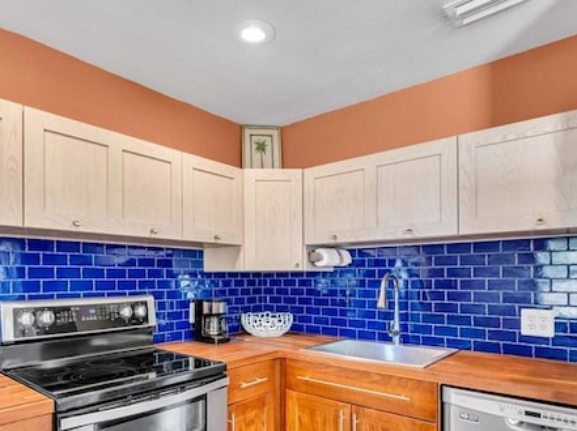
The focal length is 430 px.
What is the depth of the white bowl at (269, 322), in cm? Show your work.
Opposite edges: (240, 322), (293, 322)
Real span ~ 35.0 cm
Apparent span = 293 - 240 = 53 px
Distance from the camera = focal length * real span / apparent span = 430 * 35.0 / 53 = 284.0 cm
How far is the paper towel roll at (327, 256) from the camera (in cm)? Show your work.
Opposite edges: (308, 258), (351, 258)
Real span ~ 26.7 cm
Apparent span = 351 - 308 = 43 px
Distance from the camera = focal length * real span / apparent span = 430 * 26.7 / 43 = 267.0 cm
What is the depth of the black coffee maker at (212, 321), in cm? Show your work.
Opposite edges: (210, 299), (210, 343)
Real span ~ 27.1 cm
Apparent span = 343 - 299 = 44 px
Distance from the camera = focal length * real span / apparent span = 430 * 27.1 / 44 = 264.8 cm
